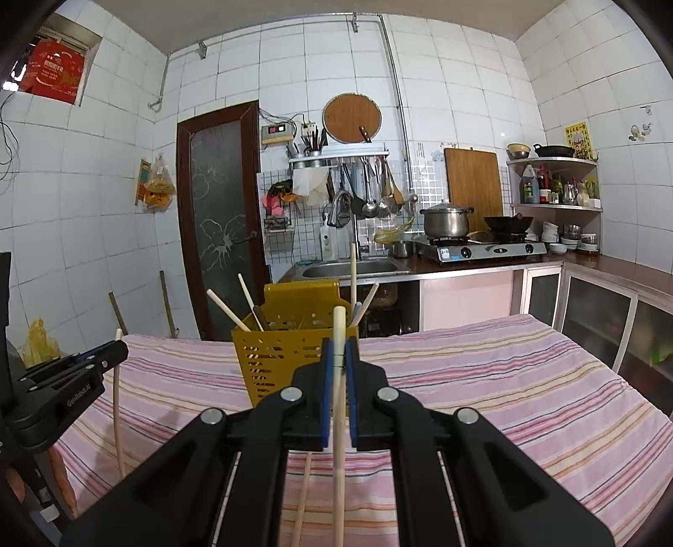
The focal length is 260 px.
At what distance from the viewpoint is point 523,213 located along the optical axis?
1.521 m

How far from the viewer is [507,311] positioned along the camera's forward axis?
3.859 ft

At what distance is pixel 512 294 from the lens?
1.147 metres

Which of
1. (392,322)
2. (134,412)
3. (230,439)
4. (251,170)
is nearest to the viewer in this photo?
(230,439)

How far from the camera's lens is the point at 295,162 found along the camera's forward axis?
56.18 inches

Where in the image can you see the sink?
(377, 266)

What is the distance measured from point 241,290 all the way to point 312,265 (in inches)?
23.63

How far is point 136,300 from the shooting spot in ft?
4.388

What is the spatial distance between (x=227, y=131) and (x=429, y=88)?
143.5cm

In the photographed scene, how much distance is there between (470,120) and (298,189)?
1.325 meters

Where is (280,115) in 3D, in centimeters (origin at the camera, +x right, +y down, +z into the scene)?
(-37.5, -105.2, 143.5)

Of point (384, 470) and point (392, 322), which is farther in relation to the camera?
point (392, 322)

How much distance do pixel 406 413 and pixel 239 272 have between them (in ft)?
5.723

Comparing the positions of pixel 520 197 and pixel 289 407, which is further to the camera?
pixel 520 197

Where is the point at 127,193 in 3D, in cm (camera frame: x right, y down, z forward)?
(-140.2, -55.3, 123.8)

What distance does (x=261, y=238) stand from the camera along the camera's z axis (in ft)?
5.277

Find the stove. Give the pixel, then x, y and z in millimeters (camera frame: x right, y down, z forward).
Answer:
(484, 249), at (710, -129, 1107)

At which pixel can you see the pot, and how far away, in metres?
[446, 218], 1.177 metres

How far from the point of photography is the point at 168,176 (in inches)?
57.72

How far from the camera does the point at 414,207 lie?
1.517 m
